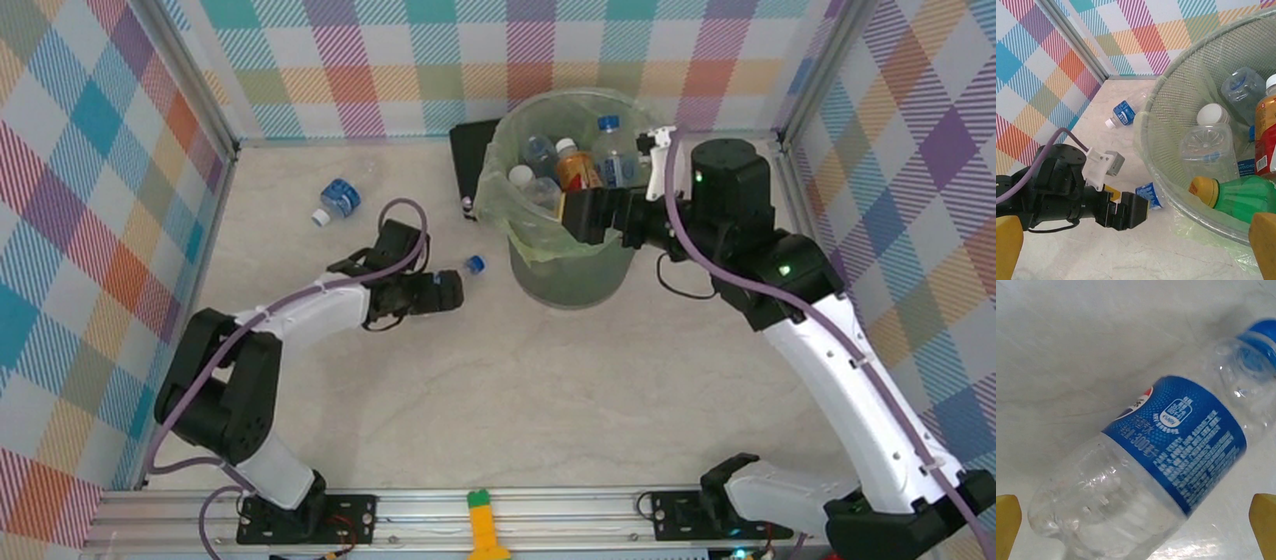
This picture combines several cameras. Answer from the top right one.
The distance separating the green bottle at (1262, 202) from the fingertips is 154 millimeters.
